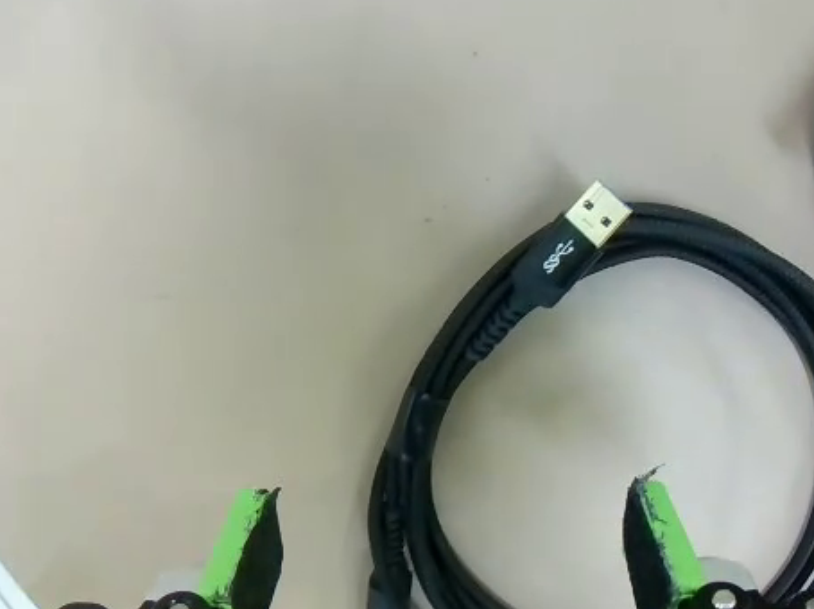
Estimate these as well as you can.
Along the camera's viewing axis, the metal connector at 599,212 is 0.16 m out.
